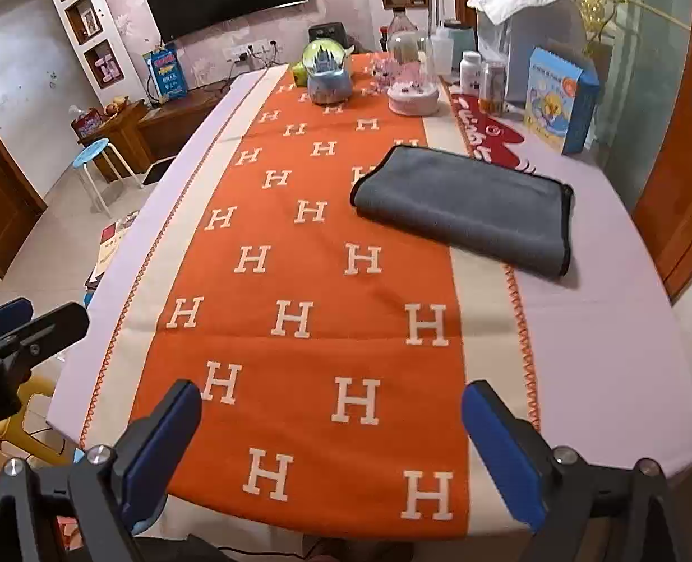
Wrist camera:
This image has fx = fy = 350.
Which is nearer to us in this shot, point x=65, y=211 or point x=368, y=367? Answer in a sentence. Point x=368, y=367 is closer.
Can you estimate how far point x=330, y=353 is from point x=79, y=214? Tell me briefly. About 111.6 inches, straight-line.
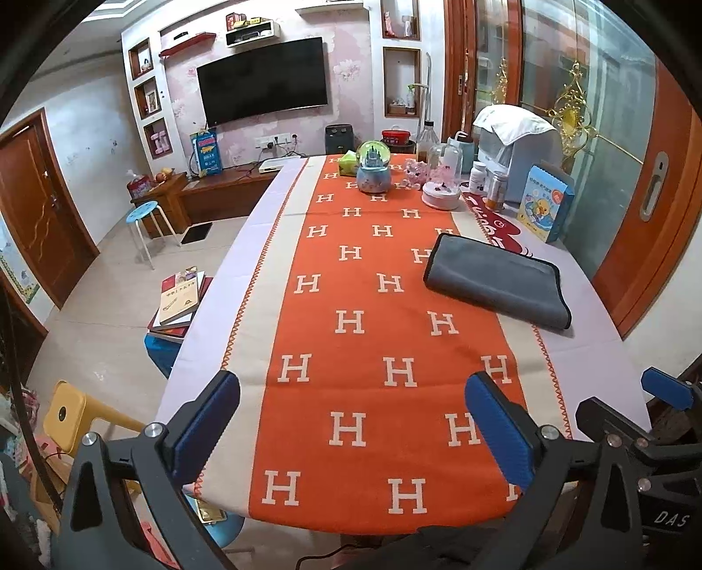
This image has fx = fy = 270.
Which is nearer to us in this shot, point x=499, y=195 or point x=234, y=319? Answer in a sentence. Point x=234, y=319 is closer.
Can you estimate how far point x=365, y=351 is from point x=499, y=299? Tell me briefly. About 9.8 inches, straight-line.
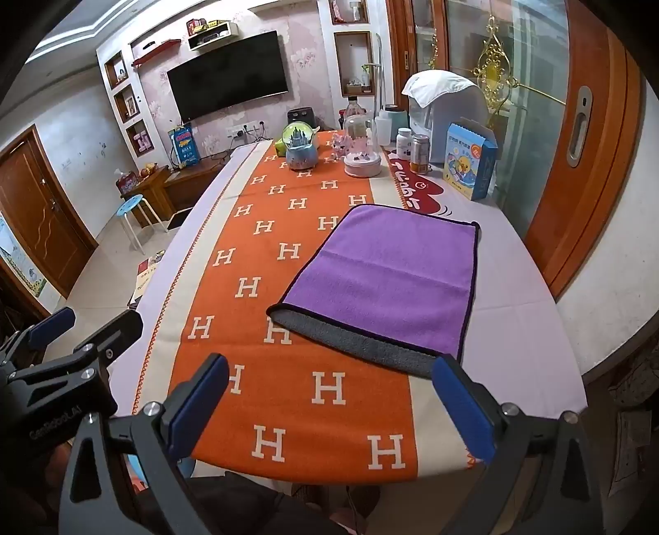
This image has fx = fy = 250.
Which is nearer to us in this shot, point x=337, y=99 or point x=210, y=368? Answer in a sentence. Point x=210, y=368 is closer.
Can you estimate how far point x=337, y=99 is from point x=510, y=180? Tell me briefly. About 68.1 inches, straight-line.
